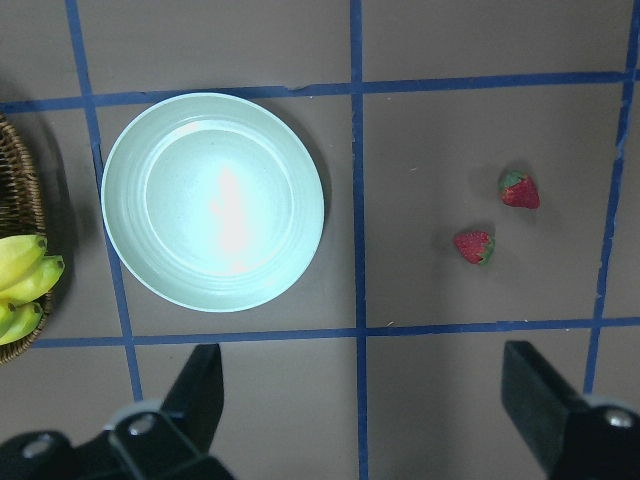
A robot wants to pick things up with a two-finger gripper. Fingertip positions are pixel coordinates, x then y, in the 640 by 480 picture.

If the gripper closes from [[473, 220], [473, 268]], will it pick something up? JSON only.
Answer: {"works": true}

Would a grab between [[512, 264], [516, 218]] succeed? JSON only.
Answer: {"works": false, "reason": "misses"}

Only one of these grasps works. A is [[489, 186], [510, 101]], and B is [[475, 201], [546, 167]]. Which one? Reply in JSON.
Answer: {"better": "B", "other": "slips"}

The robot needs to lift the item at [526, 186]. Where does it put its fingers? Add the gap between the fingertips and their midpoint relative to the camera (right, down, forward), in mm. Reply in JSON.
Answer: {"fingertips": [[500, 214], [528, 163]], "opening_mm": 52, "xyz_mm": [171, -45, 429]}

